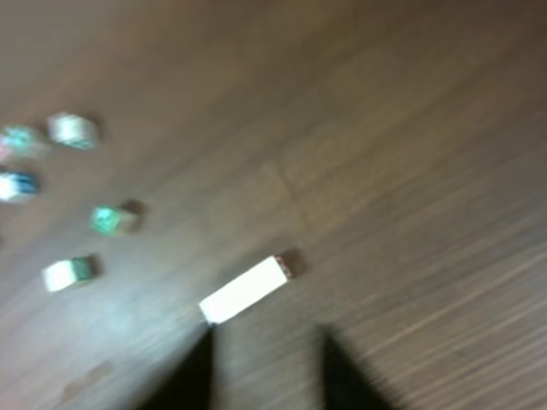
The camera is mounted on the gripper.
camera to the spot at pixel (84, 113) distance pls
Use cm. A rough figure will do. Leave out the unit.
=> 49
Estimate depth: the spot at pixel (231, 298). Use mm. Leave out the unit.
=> 370
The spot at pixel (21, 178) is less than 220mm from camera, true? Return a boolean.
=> false
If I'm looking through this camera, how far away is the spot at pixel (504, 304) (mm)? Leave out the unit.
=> 335
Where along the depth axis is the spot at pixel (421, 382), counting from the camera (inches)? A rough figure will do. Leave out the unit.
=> 14
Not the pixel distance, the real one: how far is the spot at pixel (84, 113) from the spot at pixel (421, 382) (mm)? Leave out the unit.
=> 506
